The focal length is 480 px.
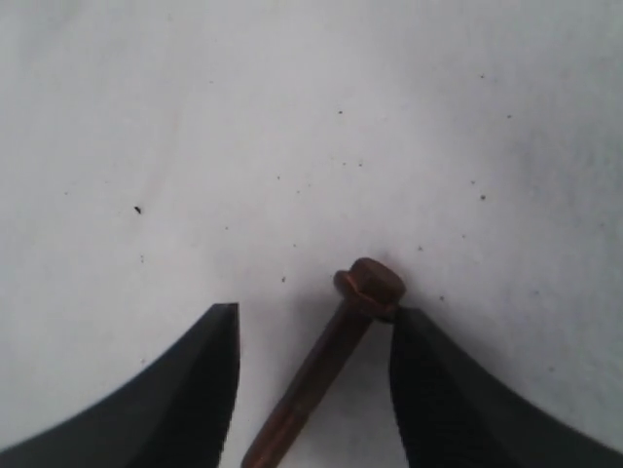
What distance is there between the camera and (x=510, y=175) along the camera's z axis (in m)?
0.11

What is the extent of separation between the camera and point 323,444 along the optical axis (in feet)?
0.41

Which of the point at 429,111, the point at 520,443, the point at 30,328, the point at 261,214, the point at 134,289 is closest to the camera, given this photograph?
the point at 520,443

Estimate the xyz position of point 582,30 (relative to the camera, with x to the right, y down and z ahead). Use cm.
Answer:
(5.9, -4.0, 10.7)

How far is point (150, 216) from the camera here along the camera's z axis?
0.552ft

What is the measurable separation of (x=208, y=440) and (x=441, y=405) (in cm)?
4.3

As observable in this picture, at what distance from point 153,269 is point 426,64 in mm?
109

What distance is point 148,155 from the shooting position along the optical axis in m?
0.17

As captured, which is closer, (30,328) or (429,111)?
(429,111)

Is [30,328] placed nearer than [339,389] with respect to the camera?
No

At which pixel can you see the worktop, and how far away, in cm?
(291, 117), 14.3 cm

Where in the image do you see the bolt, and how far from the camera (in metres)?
[327, 375], 0.120 metres

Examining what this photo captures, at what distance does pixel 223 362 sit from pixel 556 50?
9.9 centimetres

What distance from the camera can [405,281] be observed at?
0.12 m

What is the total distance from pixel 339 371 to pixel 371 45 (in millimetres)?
87

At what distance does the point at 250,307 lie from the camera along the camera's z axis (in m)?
0.14

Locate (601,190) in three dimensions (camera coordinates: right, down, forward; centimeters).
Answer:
(6.0, -0.5, 10.1)

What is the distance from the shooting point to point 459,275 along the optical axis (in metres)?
0.11

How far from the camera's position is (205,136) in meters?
0.16
